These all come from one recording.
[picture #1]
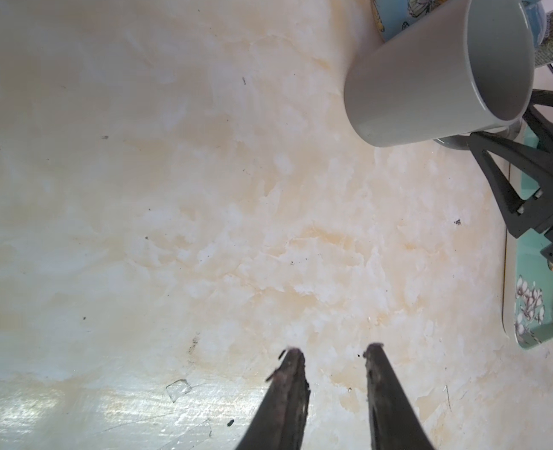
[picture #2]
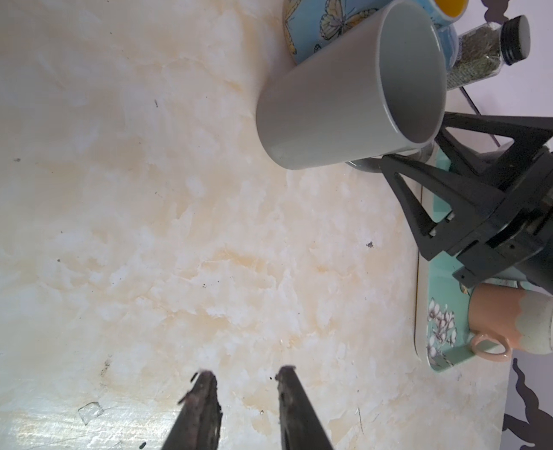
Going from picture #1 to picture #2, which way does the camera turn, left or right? Right.
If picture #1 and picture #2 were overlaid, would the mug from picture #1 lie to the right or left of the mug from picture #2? Right.
